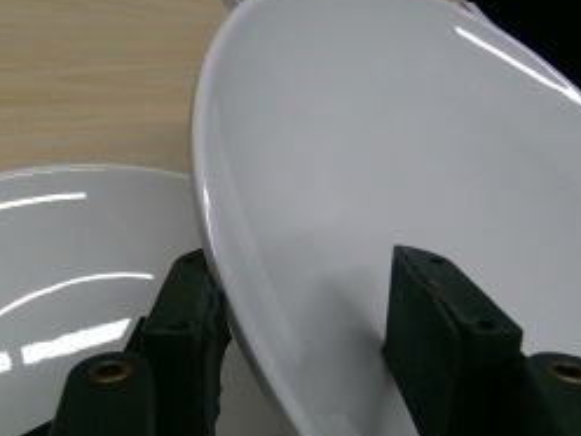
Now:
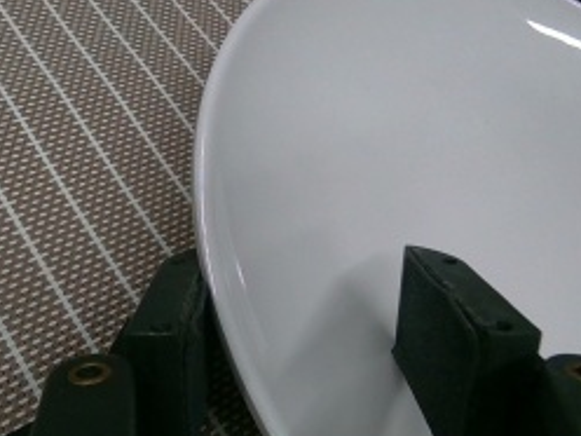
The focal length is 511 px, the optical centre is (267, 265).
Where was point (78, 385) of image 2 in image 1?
on the gripper
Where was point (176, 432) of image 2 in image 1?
on the gripper
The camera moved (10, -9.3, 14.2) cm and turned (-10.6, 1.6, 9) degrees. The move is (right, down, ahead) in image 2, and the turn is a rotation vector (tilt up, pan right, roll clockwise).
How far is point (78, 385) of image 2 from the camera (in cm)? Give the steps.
Match in image 1: it moves with the camera, so can't triangulate
Depth ≈ 6.5 cm
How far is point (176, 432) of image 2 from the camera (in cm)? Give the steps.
Match in image 1: it moves with the camera, so can't triangulate
Depth ≈ 7.2 cm
